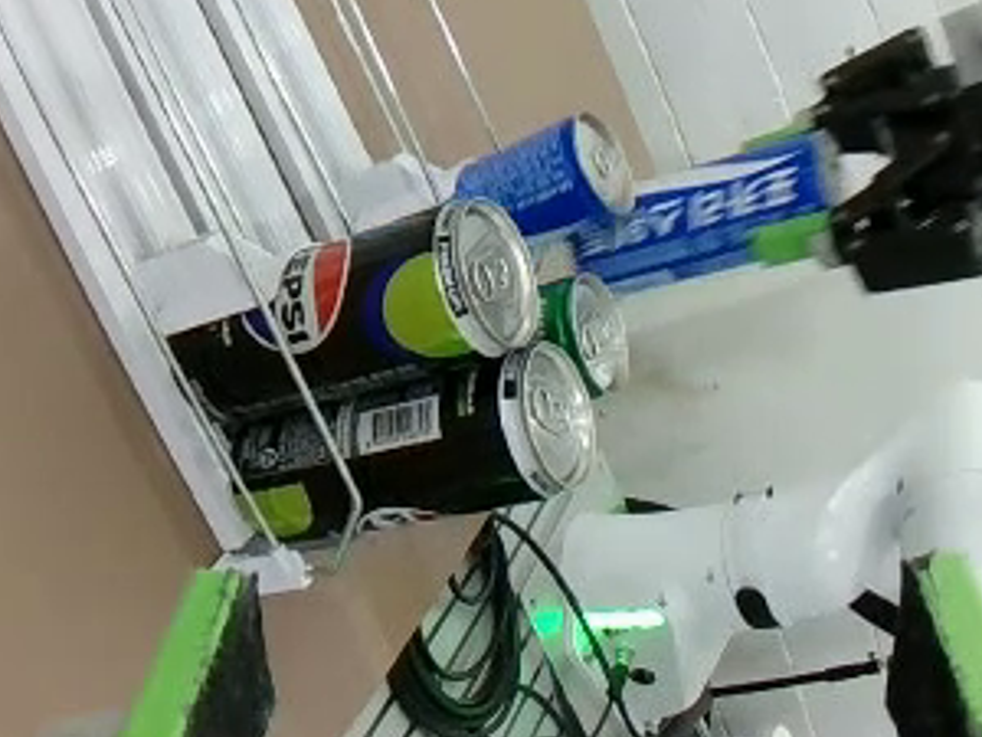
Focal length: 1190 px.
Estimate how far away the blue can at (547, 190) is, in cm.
53.4
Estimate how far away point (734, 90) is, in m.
1.97
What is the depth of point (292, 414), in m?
0.44
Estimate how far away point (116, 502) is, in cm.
42.5
